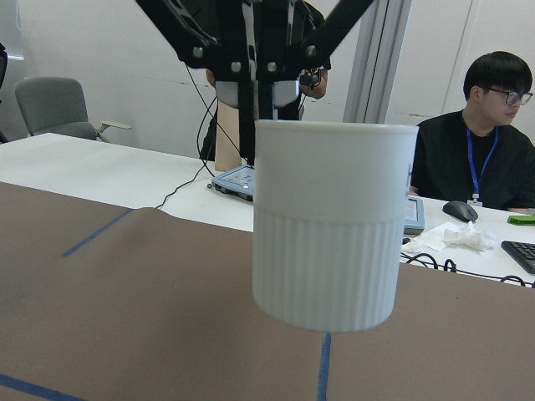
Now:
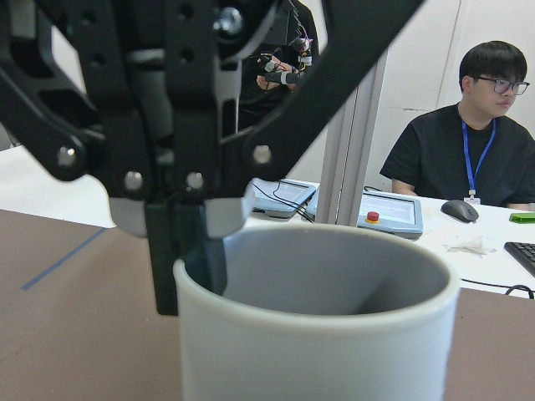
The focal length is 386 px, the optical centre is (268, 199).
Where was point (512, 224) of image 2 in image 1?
[510, 225]
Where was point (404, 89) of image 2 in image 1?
[411, 96]
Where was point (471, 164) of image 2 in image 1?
[475, 170]
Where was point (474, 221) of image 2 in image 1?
[473, 221]
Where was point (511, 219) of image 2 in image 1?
[509, 221]
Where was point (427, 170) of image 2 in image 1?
[431, 172]
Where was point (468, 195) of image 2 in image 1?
[471, 198]
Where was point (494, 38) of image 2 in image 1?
[499, 49]
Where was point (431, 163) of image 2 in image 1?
[435, 166]
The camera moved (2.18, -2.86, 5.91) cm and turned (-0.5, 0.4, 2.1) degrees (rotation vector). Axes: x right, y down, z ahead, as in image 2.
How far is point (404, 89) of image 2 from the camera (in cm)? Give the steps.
In image 1: (411, 96)
Lens distortion: small
Without the rotation = (411, 96) rotated by (0.5, -0.4, -2.1) degrees = (404, 88)
Parallax in y = 88 - 89 = -1 px, too small to triangulate
Depth by eye: about 228.0 cm
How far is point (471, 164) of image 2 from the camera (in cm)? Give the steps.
In image 1: (475, 170)
Lens distortion: small
Without the rotation = (475, 170) rotated by (0.5, -0.4, -2.1) degrees = (470, 159)
Parallax in y = 159 - 164 = -5 px, too small to triangulate
Depth by eye: about 140.2 cm
